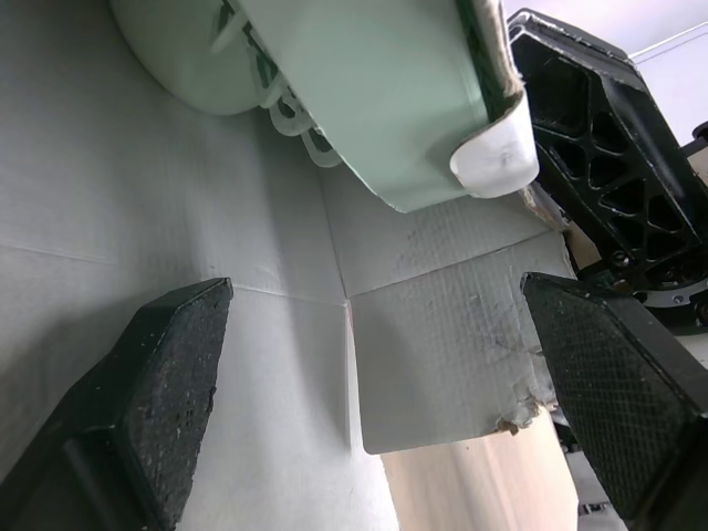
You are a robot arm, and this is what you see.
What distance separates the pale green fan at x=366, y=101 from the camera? 6.4 cm
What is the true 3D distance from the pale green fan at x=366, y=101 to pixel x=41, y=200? 6.0 cm
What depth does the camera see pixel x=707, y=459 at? 5.5 cm
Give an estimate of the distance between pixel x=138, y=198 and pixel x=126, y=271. 1.7 cm
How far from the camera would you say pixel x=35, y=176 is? 7.6 cm
